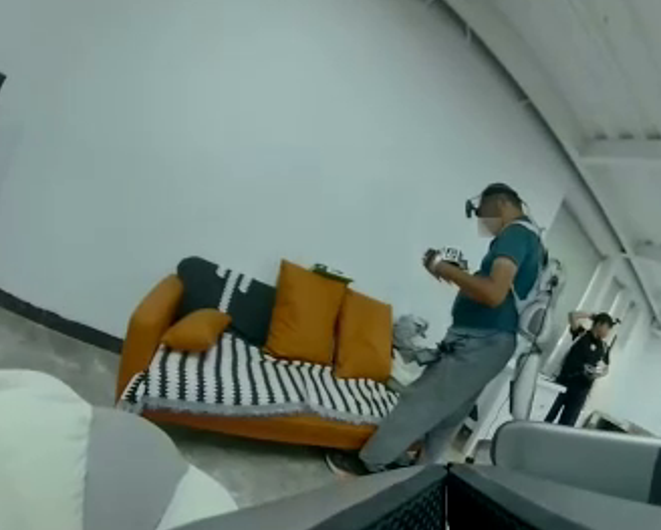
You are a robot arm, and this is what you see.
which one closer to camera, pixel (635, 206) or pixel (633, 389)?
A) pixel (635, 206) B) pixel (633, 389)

A

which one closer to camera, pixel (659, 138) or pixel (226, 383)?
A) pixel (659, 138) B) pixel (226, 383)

B

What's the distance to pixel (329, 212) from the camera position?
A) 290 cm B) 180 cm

B

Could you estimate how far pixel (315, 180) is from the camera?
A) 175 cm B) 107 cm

A

